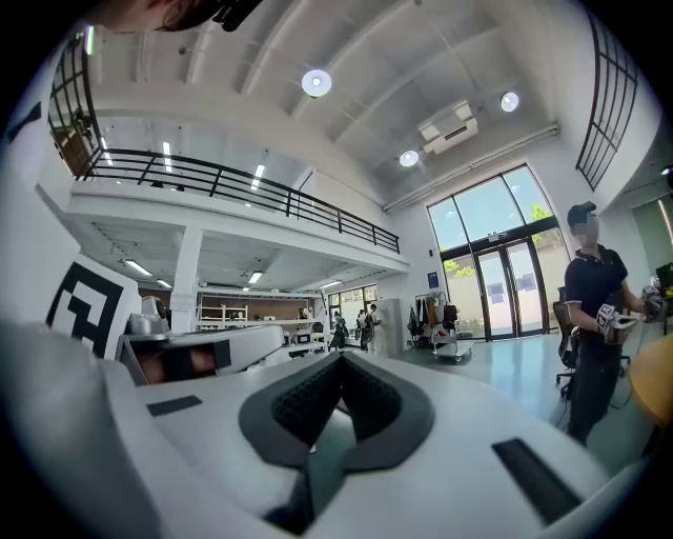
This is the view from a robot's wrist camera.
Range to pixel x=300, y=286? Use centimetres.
644 cm.
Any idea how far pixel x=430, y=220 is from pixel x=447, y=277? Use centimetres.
199 cm.
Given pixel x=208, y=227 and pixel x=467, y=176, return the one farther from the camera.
Pixel x=467, y=176.
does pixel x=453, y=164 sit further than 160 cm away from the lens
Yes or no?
Yes.
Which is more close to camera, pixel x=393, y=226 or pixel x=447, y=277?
Pixel x=447, y=277.
